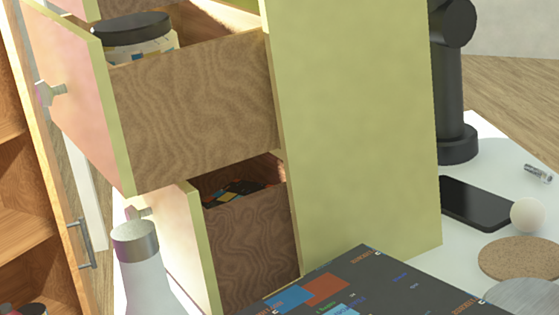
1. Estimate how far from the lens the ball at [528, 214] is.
86.8 cm
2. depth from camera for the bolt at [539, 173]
99.7 cm
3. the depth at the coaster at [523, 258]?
83.6 cm
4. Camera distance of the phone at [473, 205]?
94.8 cm
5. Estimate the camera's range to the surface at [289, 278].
82.6 cm
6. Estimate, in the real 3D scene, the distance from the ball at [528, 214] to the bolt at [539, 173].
14.7 cm
